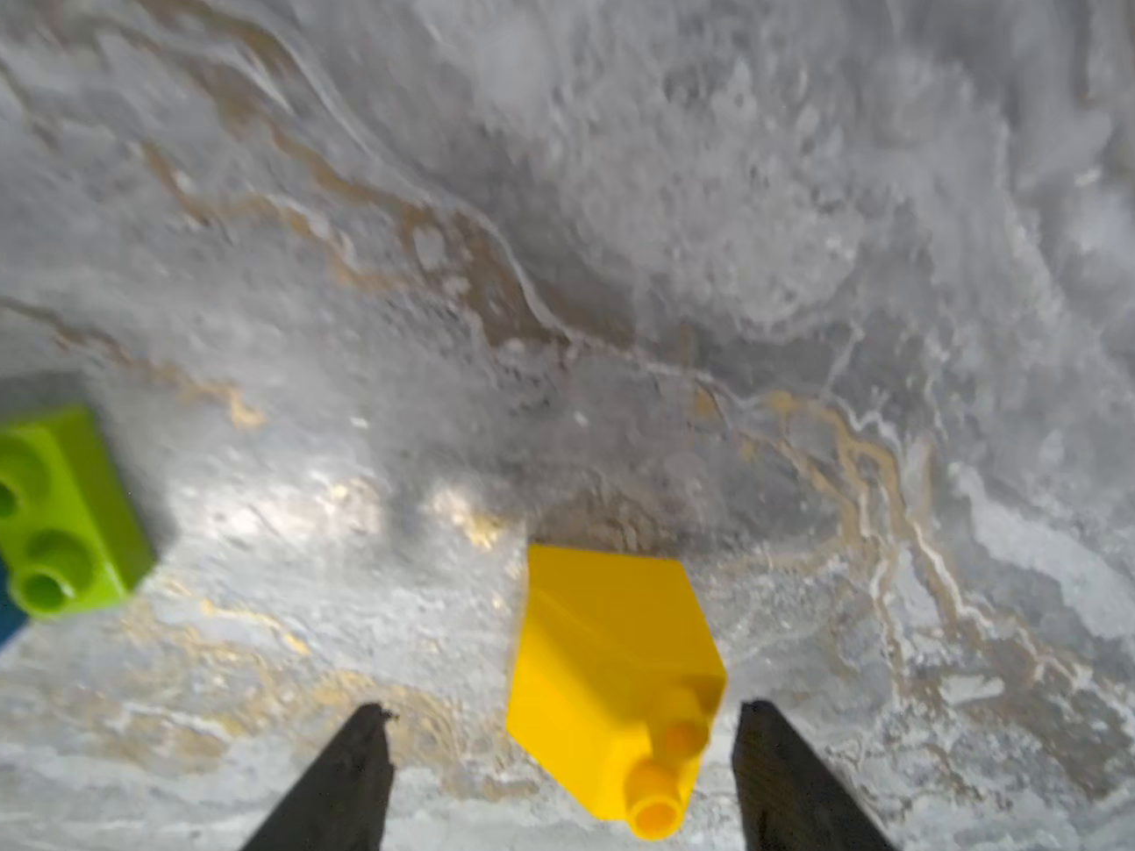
[request] How wide should I open the fingers to get around the tipped yellow brick?
[reply] 3.6 centimetres
[request] What's the depth of the tipped yellow brick in this frame?
[reply] 9.3 centimetres
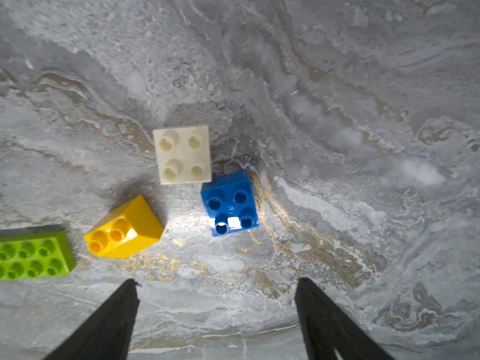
[request] What's the depth of the white brick seen at (182, 154) in this frame?
[reply] 11.8 centimetres
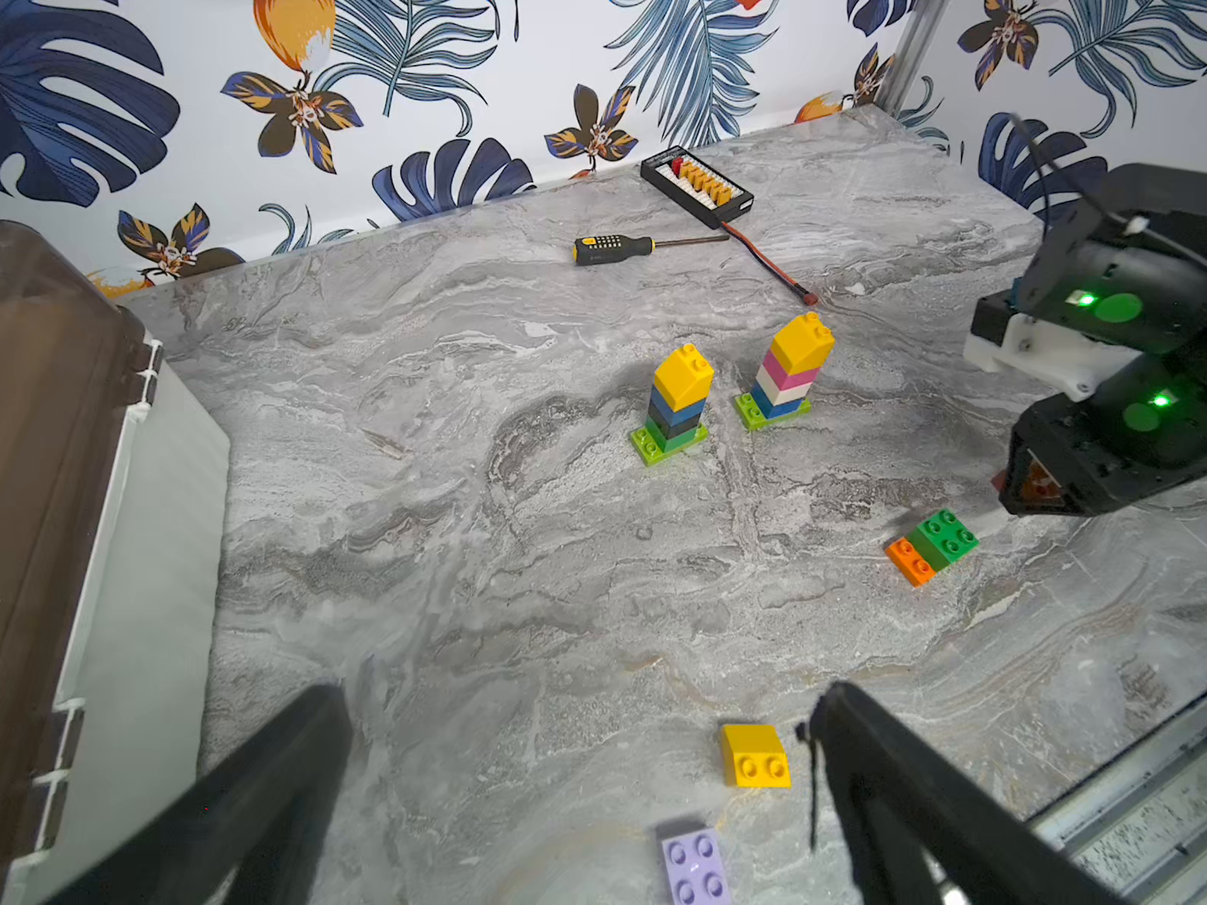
[request] What's the depth of the yellow sloped brick in this frame?
[reply] 30.6 centimetres
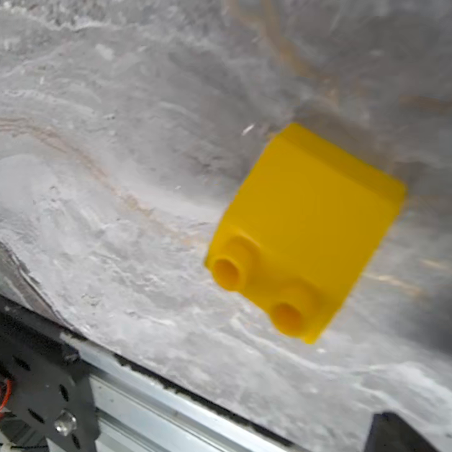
[request] What's the depth of the yellow brick in this frame?
[reply] 9.2 centimetres
